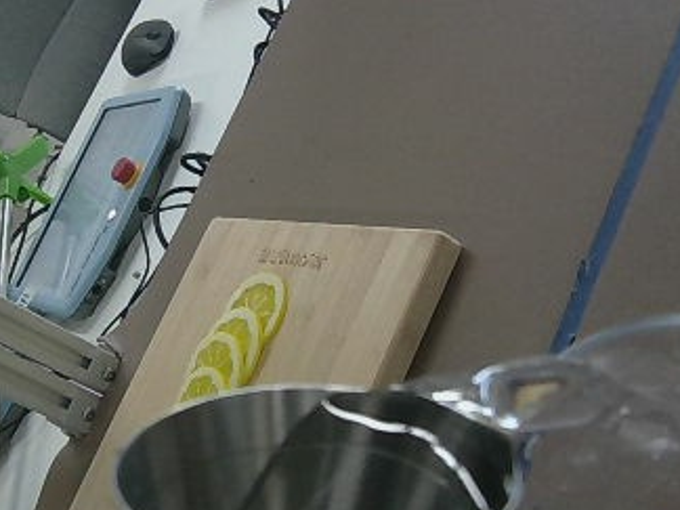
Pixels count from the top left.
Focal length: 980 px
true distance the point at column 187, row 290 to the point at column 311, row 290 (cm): 13.8
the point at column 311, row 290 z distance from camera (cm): 56.2
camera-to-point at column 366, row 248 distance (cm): 54.5
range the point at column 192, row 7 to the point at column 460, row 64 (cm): 79.7
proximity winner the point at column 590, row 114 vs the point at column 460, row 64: point at column 590, row 114
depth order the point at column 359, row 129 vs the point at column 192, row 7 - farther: point at column 192, row 7
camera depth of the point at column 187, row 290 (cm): 66.8
